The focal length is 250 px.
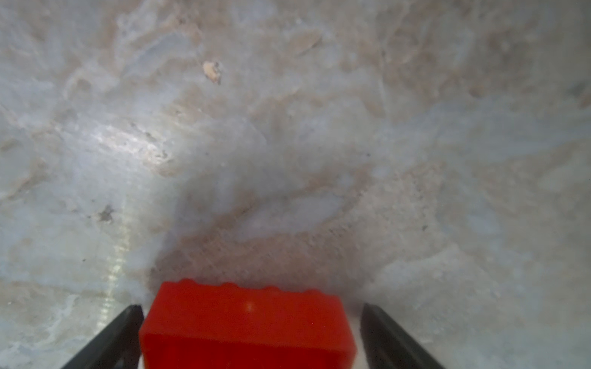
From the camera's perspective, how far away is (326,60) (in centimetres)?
7.0

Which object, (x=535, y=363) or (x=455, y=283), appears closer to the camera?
(x=455, y=283)

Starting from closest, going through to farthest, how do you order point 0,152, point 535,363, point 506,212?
point 0,152
point 506,212
point 535,363

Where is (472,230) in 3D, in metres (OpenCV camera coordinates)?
(0.058, 0.014, 0.097)

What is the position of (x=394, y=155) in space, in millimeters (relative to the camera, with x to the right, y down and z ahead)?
(29, -8, 83)

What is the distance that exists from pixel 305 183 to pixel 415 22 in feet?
0.161

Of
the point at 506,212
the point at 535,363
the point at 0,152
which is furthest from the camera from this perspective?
the point at 535,363

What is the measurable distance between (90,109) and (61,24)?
0.84 inches

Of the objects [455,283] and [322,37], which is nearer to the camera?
[322,37]

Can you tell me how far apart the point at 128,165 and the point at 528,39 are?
0.116 m

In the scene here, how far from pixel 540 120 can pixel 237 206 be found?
0.091 m

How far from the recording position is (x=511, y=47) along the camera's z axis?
0.075 meters

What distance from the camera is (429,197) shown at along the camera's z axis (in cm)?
9.0

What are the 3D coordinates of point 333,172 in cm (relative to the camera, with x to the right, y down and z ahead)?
(1.1, -0.4, 8.3)

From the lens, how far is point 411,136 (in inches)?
3.21

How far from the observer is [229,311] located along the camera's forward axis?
0.267ft

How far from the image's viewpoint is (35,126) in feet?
0.214

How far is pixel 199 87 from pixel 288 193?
0.040 m

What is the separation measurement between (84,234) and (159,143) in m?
0.045

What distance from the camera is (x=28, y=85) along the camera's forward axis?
0.061 meters

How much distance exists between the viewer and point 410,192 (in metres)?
0.089

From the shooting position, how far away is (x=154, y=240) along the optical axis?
0.085 m
